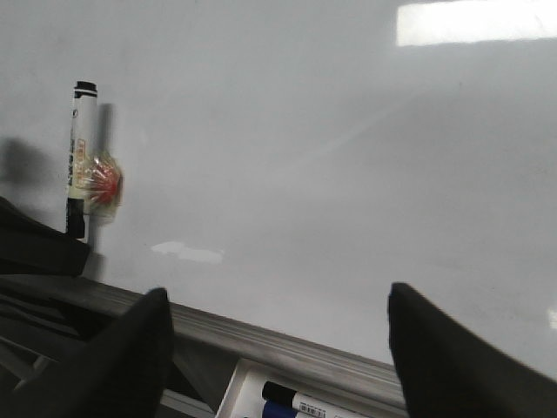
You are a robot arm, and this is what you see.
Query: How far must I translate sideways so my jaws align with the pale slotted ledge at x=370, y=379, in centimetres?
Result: right by 5.1
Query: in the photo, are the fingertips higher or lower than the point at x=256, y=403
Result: higher
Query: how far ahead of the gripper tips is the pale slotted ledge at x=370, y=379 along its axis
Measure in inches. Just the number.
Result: 3.7
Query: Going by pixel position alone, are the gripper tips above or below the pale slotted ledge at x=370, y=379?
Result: above
